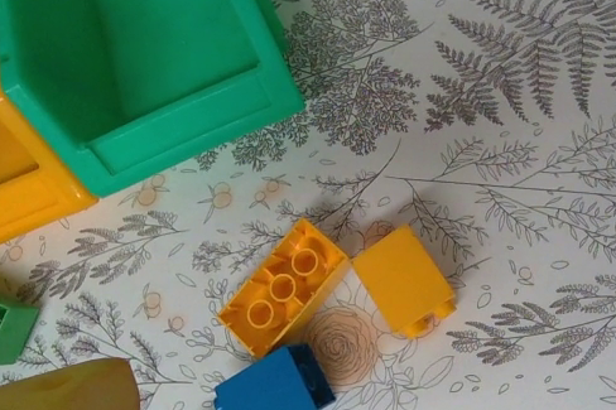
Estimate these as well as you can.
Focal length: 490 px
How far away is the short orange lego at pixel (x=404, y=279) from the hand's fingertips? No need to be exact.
12cm
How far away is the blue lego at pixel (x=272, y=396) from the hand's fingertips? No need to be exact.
14cm
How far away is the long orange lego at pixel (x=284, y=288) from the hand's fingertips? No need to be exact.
16cm
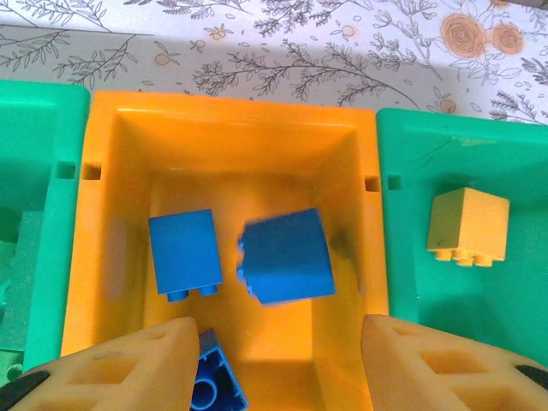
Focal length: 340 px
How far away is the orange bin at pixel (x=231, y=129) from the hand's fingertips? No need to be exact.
9cm
